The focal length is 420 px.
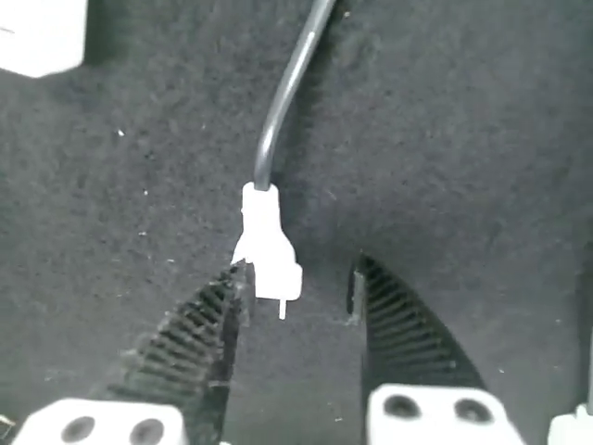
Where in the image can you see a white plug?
[267,255]

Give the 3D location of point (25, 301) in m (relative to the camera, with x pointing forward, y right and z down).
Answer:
(0.158, -0.099, 0.032)

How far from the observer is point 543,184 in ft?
0.41

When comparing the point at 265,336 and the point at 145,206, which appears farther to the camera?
the point at 265,336

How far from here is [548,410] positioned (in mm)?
170

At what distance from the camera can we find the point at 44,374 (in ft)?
0.58

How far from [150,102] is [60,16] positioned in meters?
0.03

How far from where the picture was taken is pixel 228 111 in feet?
0.39

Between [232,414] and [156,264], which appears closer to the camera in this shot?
[156,264]

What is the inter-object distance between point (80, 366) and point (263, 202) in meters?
0.11

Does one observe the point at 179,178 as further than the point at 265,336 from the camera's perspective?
No

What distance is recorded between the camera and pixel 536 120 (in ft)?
0.38

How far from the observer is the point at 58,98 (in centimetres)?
12.1

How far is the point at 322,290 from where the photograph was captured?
0.486 feet

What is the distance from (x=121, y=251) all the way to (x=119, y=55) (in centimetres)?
6.5

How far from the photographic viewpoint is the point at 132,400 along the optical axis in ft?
0.27

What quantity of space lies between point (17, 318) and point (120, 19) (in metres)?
0.12

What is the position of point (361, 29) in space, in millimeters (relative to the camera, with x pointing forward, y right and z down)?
(107, 18, -48)
